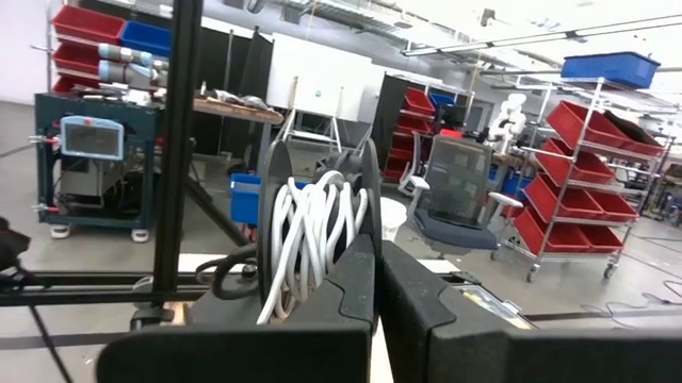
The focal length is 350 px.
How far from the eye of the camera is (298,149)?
16.696 feet

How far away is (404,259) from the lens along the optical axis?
0.09 meters

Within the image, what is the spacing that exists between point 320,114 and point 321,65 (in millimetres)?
673

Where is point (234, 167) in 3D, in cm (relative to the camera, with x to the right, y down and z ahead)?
(-96.1, -23.1, 307.5)

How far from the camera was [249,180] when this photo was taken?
2268 millimetres

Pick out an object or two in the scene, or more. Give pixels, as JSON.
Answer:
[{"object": "small black reel", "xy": [314, 230]}]

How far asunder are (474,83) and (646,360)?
244.73 inches

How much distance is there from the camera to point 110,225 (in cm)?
221.9

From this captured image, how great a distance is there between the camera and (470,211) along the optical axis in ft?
8.61

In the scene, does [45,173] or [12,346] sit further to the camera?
[45,173]

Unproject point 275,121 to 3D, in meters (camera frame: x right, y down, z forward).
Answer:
(-0.445, -0.475, 2.286)

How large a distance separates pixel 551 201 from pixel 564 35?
2.55m

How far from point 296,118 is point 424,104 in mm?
1883

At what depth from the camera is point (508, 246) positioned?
3.33 meters

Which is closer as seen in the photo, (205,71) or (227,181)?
(227,181)

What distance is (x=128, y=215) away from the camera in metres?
2.31

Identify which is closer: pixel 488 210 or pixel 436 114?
pixel 488 210

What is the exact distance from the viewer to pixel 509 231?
3.46 metres
